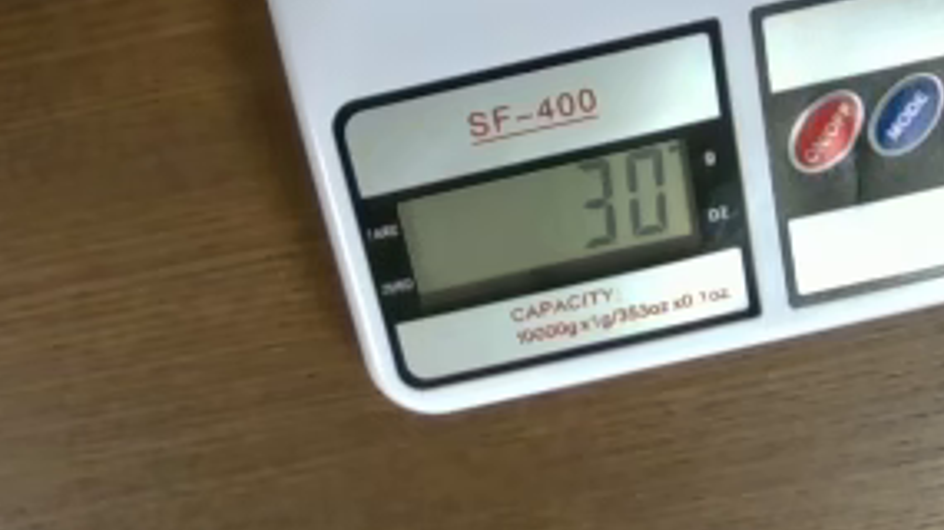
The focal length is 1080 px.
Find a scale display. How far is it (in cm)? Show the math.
Pixel: (604, 203)
Edges: (411, 253), (689, 192)
Span in pixels = sqrt((689 - 411)^2 + (253 - 192)^2) = 285 px
Actual span ≈ 5.1 cm
Distance from the camera = focal length * actual span / span in pixels = 1080 * 5.1 / 285 = 19.3 cm
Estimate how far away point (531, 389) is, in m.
0.203
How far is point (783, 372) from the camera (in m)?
0.219
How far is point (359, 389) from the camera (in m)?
0.219
